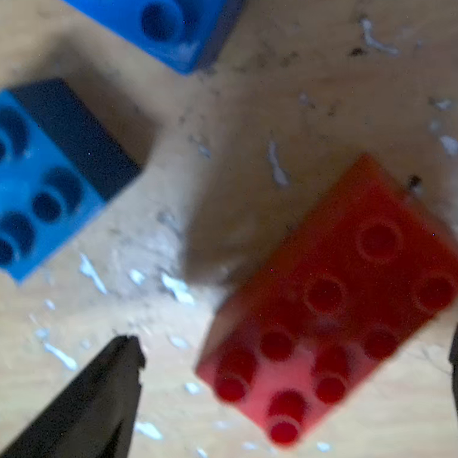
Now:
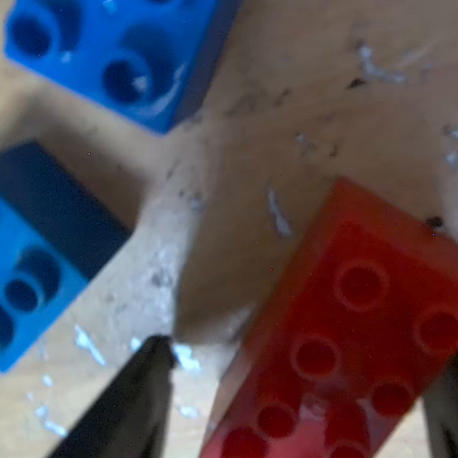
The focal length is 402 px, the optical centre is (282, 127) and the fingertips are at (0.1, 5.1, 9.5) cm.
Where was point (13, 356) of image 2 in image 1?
[28, 268]
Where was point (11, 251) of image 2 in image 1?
[40, 168]
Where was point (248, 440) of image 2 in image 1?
[246, 359]
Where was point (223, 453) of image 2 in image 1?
[220, 368]
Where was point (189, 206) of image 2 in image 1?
[197, 151]
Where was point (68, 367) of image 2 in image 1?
[71, 293]
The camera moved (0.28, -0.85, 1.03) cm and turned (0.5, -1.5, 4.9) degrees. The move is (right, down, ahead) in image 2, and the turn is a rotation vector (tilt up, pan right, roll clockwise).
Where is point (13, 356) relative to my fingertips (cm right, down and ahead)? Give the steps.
Same point in image 1: (28, 268)
Lens distortion: small
Corrected for the turn = (28, 268) rotated by (-0.5, 1.5, -4.9) degrees = (55, 290)
Disparity in y = 290 − 356 = -66 px
Pixels from centre = 290 − 127 = 163 px
Depth = (focal length × move down − pixels from centre × move ahead) / disparity = (402 × (-0.85) − 163 × 1.03) / (-66) = (-341.7 − 167.89) / (-66) = -509.59 / (-66) = 7.7 cm
Right of the camera ≈ -5.2 cm
Down from the camera ≈ 4.1 cm
From the fingertips = (right, down, depth) − fingertips = (-5.2, 4.1, 7.7) − (0.1, 5.1, 9.5) = (-5.3, -1.0, -1.8) cm
Between the fingers? no
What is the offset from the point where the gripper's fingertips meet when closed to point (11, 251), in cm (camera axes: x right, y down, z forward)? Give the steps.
Same point in image 1: (40, 168)
Lens distortion: small, but non-square pixels can throw off triangulation
Estimated depth ≈ 7.7 cm
Right of the camera ≈ -5.2 cm
Down from the camera ≈ 2.2 cm
From the fingertips = (right, down, depth) − fingertips = (-5.2, 2.2, 7.7) − (0.1, 5.1, 9.5) = (-5.3, -2.9, -1.8) cm
Between the fingers? no
